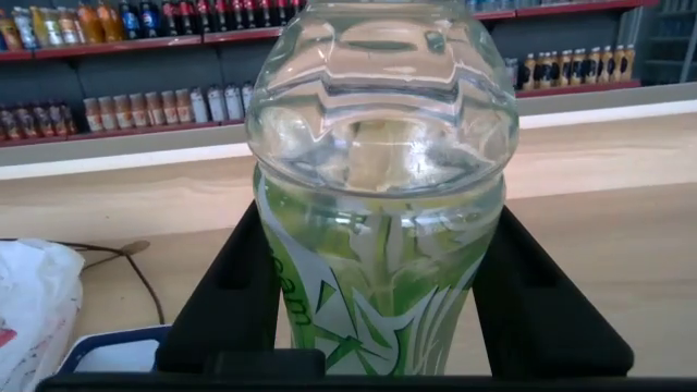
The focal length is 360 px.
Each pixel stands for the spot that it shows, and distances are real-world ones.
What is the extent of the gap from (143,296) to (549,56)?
6.621ft

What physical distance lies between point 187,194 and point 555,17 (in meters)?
2.003

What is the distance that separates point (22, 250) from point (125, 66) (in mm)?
1711

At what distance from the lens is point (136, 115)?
182.1cm

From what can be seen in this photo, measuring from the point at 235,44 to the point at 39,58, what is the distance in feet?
2.800

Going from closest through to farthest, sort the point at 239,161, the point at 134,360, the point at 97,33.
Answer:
the point at 134,360, the point at 239,161, the point at 97,33

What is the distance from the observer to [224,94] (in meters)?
1.868

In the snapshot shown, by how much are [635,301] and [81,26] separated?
2.104 metres

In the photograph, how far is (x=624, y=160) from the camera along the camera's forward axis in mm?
591

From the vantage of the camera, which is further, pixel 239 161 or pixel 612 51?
pixel 612 51

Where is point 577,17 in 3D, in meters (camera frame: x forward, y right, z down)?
(1.807, 1.169, -0.906)

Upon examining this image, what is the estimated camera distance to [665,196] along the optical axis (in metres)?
0.575

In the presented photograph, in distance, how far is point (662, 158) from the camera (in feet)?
1.952

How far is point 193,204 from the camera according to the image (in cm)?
58.8

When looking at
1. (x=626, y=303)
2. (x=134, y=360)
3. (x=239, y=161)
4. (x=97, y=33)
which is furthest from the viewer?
(x=97, y=33)

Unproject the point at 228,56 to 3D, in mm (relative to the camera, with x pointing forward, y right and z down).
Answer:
(1877, -633, -736)

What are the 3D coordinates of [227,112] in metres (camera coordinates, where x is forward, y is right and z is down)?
(1.906, -0.647, -0.443)

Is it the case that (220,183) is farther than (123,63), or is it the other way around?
(123,63)

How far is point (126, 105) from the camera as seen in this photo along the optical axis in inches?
70.55

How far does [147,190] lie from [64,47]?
152.0 cm

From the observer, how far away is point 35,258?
0.418m

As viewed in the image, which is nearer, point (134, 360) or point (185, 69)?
point (134, 360)

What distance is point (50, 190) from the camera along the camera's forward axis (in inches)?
22.39
